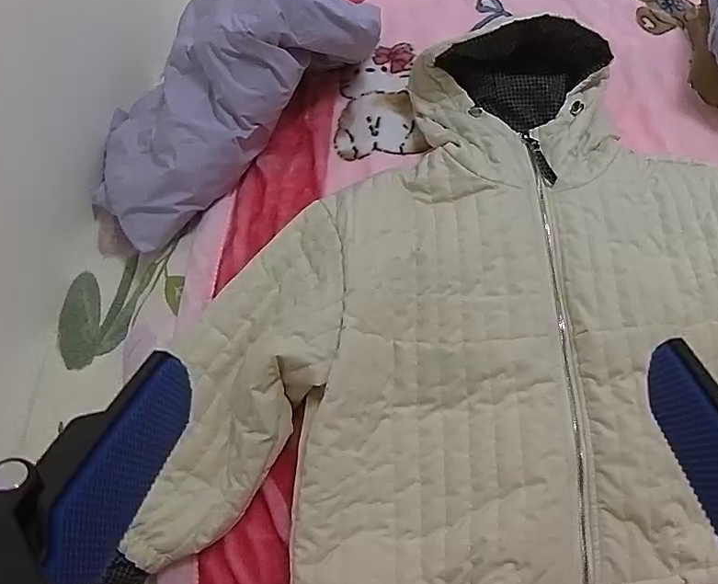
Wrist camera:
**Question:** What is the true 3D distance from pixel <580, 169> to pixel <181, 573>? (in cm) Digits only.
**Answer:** 63.4

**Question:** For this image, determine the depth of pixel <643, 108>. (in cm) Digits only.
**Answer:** 70.4

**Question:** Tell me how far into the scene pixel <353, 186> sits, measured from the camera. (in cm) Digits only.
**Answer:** 64.8

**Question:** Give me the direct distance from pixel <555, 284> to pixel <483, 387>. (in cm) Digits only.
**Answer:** 13.6

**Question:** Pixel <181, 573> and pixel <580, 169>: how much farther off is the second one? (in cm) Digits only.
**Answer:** 12.4

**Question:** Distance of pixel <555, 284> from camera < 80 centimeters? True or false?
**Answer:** true

